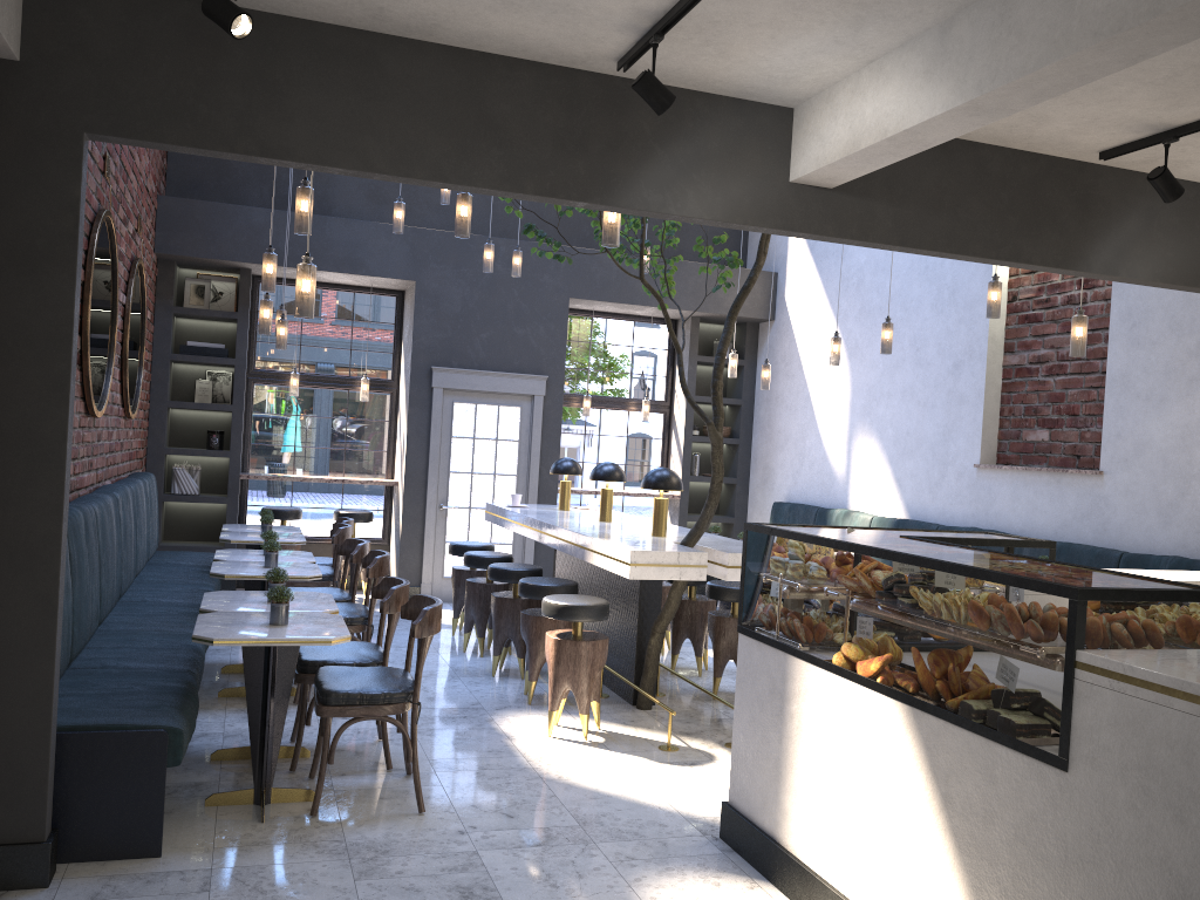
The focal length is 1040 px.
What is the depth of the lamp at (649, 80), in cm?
353.3
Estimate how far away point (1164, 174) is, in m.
4.210
